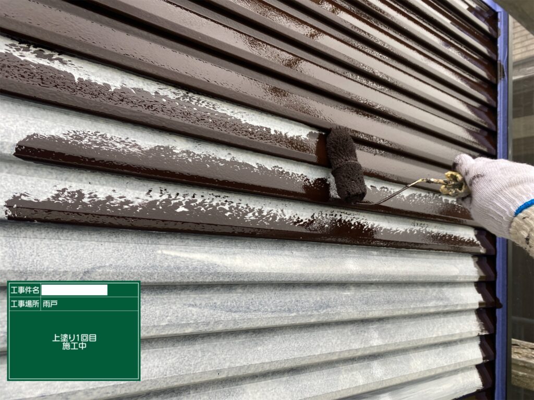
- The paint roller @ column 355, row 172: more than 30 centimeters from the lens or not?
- yes
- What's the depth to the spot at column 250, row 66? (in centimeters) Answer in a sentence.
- The spot at column 250, row 66 is at a depth of 52.9 centimeters.
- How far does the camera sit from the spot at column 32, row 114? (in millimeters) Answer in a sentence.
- In camera coordinates, the spot at column 32, row 114 has a depth of 390 millimeters.
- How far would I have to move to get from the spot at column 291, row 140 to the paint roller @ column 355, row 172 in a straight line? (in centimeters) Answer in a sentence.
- The straight-line distance between the spot at column 291, row 140 and the paint roller @ column 355, row 172 is 9.2 centimeters.
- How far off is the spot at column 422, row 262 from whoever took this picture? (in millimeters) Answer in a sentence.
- Relative to the camera, the spot at column 422, row 262 sits at a depth of 698 millimeters.
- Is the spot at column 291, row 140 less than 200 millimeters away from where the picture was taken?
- no
